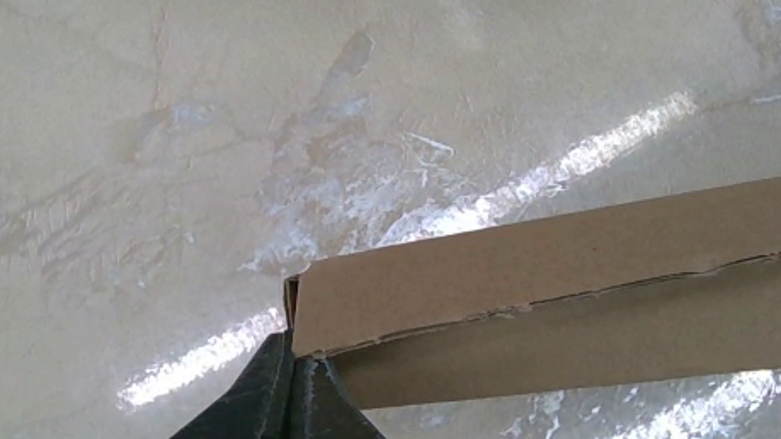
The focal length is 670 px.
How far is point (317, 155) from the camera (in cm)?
29.2
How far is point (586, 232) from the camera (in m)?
0.152
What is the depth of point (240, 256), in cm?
29.2
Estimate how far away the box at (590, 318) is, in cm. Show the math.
Physical size ≈ 4.0 cm
Edge pixels: (573, 215), (601, 384)
Size in the image = √((601 − 573)² + (384 − 215)²) = 171 px
Depth = focal length × physical size ÷ size in the image = 670 × 4.0 ÷ 171 = 15.7 cm
